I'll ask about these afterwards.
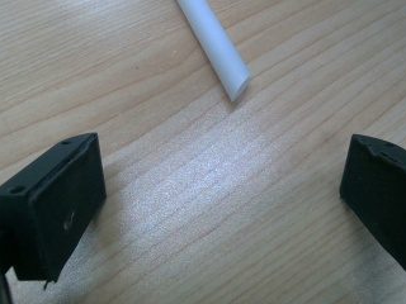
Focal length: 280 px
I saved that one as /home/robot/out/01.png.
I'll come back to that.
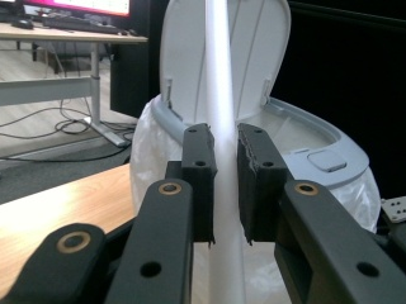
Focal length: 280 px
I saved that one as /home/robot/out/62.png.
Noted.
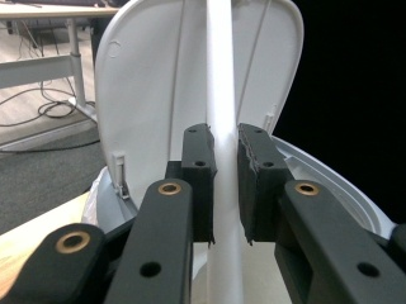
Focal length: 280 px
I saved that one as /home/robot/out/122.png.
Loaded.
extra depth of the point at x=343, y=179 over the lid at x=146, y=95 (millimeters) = 60
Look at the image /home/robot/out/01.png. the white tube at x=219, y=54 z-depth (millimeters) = 116
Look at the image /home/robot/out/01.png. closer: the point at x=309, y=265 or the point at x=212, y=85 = point at x=309, y=265
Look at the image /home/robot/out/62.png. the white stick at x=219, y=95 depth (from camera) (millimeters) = 128
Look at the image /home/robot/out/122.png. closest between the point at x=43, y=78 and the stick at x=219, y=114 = stick at x=219, y=114
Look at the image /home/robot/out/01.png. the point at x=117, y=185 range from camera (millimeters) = 102
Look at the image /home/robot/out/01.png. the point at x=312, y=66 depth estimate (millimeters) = 125
